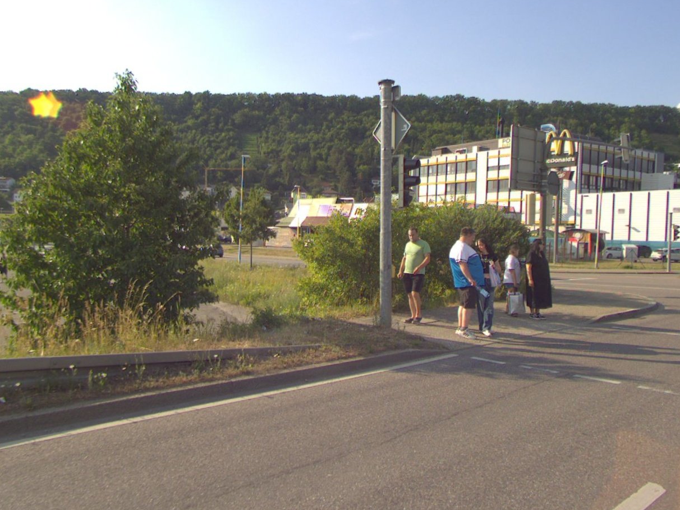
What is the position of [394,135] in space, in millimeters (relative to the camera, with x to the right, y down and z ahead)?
(885, -1929, 9505)

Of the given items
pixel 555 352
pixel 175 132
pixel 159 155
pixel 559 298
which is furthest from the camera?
pixel 559 298

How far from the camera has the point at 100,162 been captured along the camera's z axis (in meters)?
9.27

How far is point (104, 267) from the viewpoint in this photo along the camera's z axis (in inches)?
363

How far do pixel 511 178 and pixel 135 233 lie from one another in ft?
47.6

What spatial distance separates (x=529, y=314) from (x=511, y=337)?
2853 mm

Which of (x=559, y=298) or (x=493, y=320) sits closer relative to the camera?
(x=493, y=320)

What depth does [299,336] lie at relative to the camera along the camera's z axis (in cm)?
776

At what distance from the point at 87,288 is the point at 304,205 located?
219 feet

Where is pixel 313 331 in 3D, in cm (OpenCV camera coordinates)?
(-43, 115, 873)

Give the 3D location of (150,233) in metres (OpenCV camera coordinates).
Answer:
(-3.32, -0.36, 9.46)

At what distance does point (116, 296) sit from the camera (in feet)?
28.2

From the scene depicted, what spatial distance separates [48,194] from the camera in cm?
926

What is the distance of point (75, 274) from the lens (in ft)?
29.2

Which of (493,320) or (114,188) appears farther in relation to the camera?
(493,320)

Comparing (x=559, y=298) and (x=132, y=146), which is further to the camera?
(x=559, y=298)

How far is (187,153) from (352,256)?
4.24 meters

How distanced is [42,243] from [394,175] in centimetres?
624

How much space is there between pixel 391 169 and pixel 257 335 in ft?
11.6

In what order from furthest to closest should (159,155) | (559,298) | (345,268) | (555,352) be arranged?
(559,298), (345,268), (159,155), (555,352)

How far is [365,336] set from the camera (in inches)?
320

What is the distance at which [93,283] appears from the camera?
355 inches

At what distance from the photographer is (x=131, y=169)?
30.1 feet
